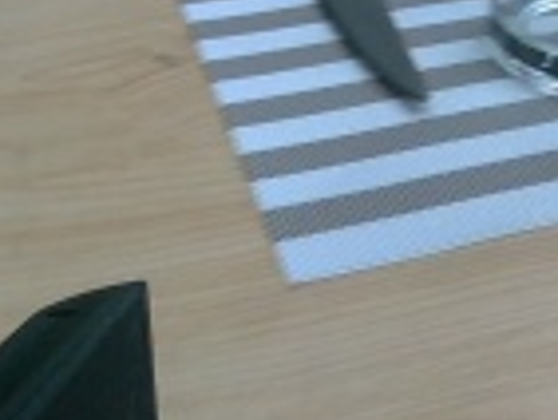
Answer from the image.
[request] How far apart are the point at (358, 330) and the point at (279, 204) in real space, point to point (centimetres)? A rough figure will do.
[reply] About 4 centimetres apart.
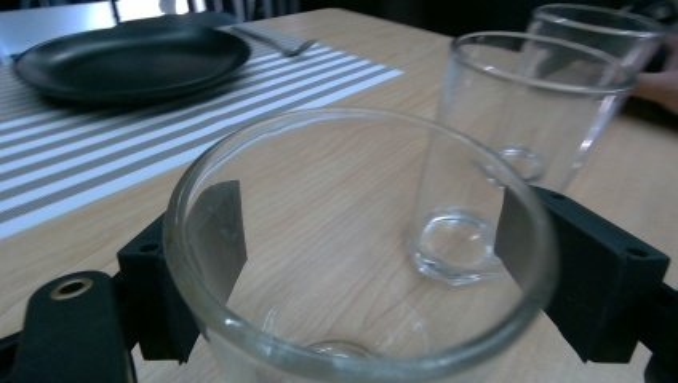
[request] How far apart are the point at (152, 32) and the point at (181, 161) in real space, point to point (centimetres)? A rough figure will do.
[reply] About 25 centimetres apart.
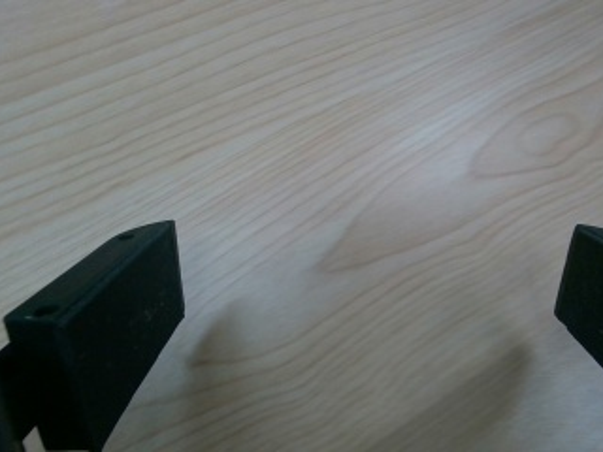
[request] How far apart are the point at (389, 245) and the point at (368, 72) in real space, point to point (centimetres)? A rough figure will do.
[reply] About 7 centimetres apart.
